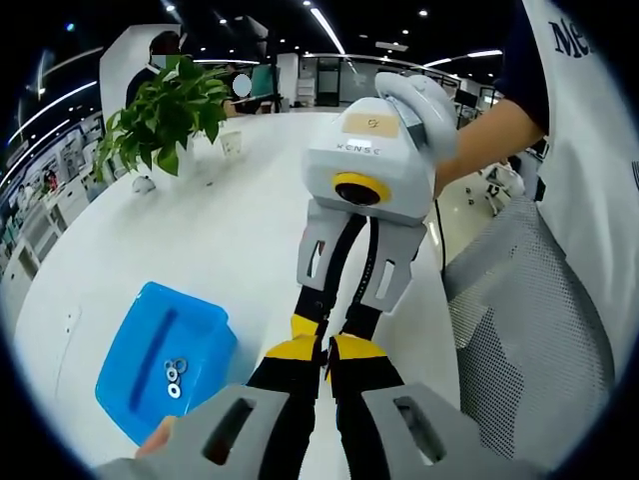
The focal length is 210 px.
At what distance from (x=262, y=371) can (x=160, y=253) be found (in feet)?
1.11

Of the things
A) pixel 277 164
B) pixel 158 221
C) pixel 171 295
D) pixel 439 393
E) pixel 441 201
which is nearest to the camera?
pixel 439 393

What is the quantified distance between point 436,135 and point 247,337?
0.24 m

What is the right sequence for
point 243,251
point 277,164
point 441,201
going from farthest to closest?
point 441,201 → point 277,164 → point 243,251

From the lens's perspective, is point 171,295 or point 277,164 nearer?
point 171,295

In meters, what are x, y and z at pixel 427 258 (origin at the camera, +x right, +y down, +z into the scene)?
(0.158, 0.027, 0.291)

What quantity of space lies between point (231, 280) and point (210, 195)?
267mm

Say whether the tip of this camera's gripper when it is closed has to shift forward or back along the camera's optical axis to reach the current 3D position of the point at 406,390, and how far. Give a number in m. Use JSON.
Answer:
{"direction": "back", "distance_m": 0.063}

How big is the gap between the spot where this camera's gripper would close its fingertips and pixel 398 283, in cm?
5.7

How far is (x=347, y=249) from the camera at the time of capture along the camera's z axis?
15.3cm

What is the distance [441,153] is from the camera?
0.09 metres

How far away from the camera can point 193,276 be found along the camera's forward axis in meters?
0.26

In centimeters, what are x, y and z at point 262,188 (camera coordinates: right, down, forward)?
(-13.5, -11.5, 44.1)

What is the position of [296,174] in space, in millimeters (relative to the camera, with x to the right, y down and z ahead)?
(-67, -161, 493)

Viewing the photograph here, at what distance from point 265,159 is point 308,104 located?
6.10 meters

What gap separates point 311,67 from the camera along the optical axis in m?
4.55

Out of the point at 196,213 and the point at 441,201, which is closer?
the point at 196,213

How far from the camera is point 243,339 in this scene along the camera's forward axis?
197 millimetres

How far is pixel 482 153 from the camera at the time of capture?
0.462 ft

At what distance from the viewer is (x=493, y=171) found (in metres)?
1.52

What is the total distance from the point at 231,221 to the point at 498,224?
0.41 metres

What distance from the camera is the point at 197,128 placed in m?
0.35

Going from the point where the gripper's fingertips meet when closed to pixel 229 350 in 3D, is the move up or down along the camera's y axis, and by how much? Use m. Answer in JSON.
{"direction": "down", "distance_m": 0.052}

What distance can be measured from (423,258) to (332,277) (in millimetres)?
203

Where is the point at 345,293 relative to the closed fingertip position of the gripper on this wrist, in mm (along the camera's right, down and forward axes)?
(23, 5, 131)

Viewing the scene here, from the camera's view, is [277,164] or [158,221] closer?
[158,221]

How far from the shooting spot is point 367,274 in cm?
13.8
